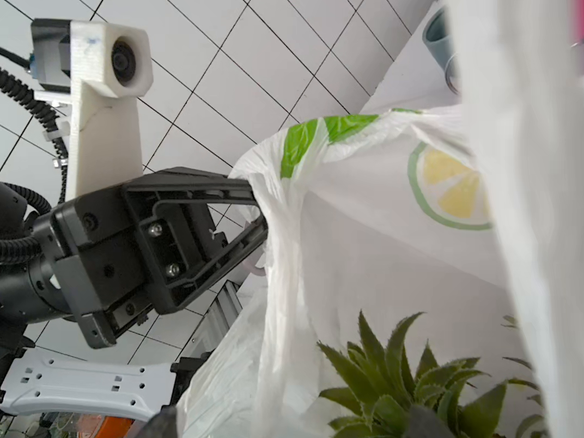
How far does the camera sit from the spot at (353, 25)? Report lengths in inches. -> 27.9 in.
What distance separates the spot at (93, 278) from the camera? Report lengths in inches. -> 6.4 in.
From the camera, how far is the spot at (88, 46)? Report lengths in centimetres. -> 16.7 cm.
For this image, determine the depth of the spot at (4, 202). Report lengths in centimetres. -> 20.4 cm.
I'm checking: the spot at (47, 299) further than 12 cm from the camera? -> Yes.
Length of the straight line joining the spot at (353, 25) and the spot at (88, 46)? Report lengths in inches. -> 25.3 in.
